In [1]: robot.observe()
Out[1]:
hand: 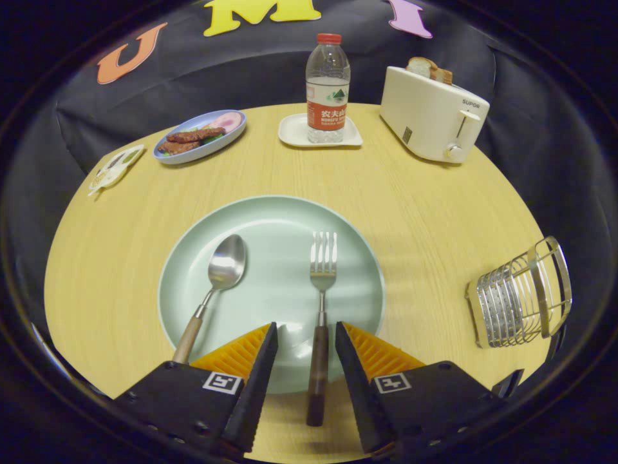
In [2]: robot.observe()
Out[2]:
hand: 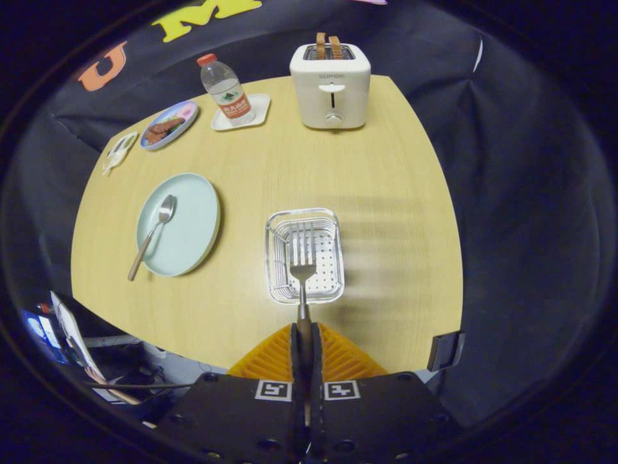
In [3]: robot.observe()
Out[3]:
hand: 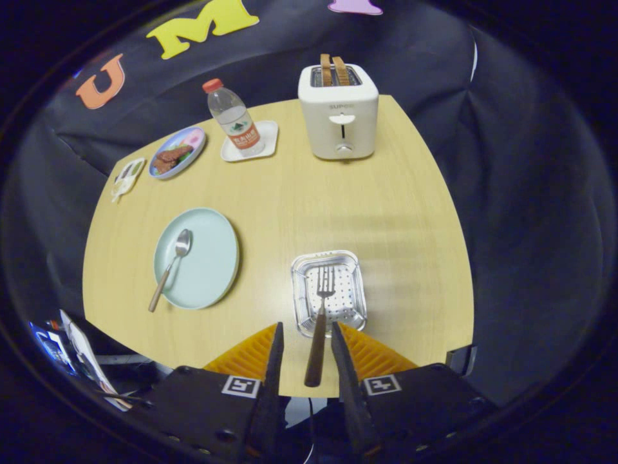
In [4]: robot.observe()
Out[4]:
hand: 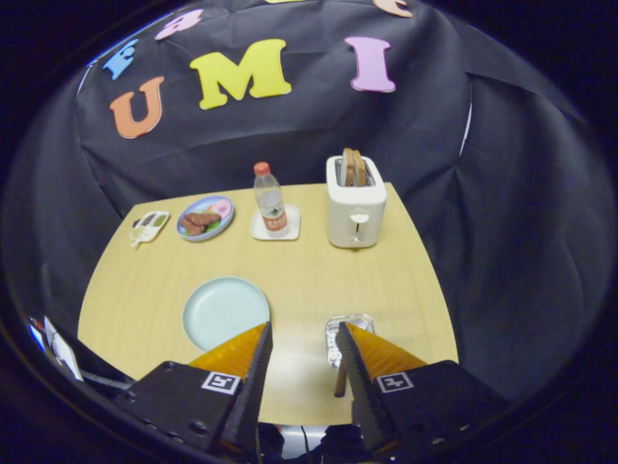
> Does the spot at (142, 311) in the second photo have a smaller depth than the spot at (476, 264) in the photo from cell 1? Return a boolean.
false
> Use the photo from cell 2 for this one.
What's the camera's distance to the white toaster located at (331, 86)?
22.6 cm
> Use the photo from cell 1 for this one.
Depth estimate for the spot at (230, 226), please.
21.9 cm
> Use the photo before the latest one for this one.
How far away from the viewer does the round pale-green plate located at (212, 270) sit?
34.0 cm
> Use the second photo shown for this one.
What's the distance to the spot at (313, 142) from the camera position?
35.6 cm
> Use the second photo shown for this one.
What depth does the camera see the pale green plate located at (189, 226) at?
33.5 cm
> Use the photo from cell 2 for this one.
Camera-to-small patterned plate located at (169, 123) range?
39.3 cm
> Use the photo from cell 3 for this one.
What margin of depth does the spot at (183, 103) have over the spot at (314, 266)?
20.4 cm
